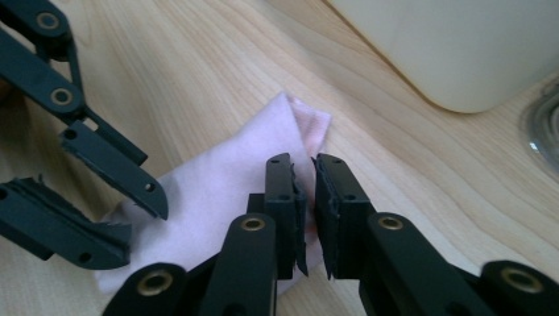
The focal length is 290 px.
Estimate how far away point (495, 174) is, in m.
0.138
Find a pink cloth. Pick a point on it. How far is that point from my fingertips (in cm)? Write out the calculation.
Where the fingertips would meet: pixel (301, 174), depth ≈ 11.2 cm
Pink cloth: pixel (208, 186), depth ≈ 11.4 cm
Forward = object depth − fingertip depth = 11.4 − 11.2 = 0.2 cm
Right of the fingertips ≈ -3.7 cm
Down from the fingertips ≈ 0.5 cm
Straight-line distance = √(forward² + right² + down²) = √(0.2² + (-3.7)² + 0.5²) = 3.7 cm
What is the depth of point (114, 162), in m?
0.091
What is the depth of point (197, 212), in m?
0.115
